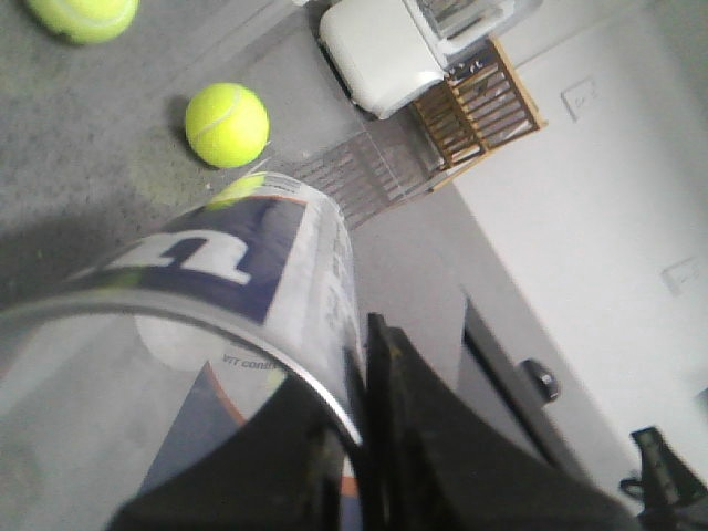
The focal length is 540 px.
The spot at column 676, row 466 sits 39.0 cm from the camera.
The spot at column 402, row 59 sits 97.0 cm from the camera.
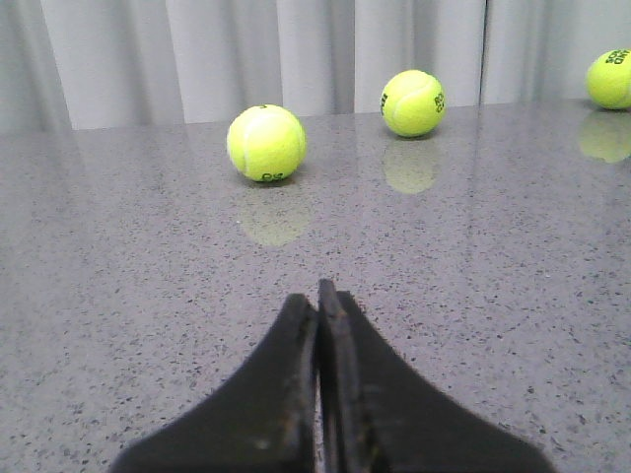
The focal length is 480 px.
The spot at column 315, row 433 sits 14.0 cm from the camera.
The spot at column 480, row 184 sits 38.9 cm from the camera.
